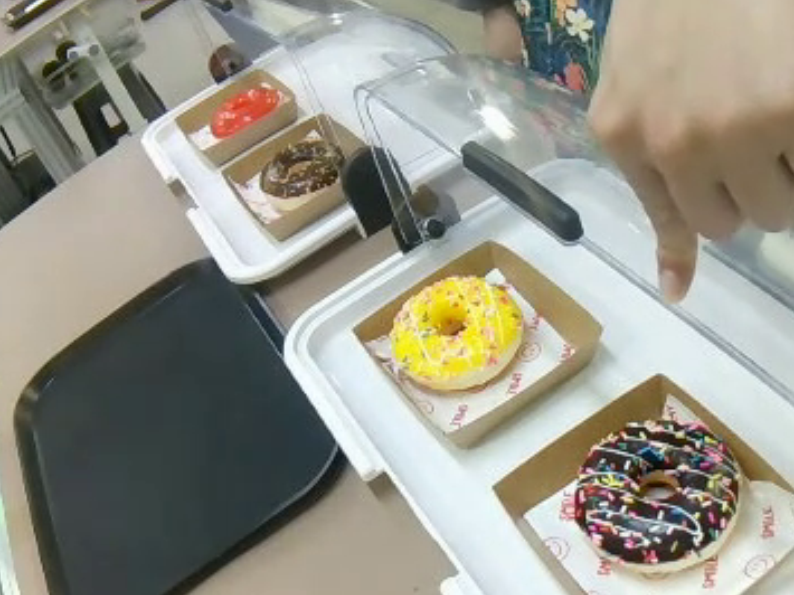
Input: At a 0.2 meters opening, is the yellow-glazed donut located at column 457, row 332 too wide for the gripper fingers?
Output: no
Input: Which way across the photo must the black tray located at column 175, row 444 be dragged so that it reaches the cardboard holder located at column 488, row 258? Answer right or left.
Output: right
Input: in the image, relative to the black tray located at column 175, row 444, is the yellow-glazed donut located at column 457, row 332 left or right?
Output: right
Input: Toward the yellow-glazed donut located at column 457, row 332, does the black tray located at column 175, row 444 need to move up or down in the image?
Output: up
Input: Up or down in the image: which way must the black tray located at column 175, row 444 move to reach the cardboard holder located at column 488, row 258?
Output: up
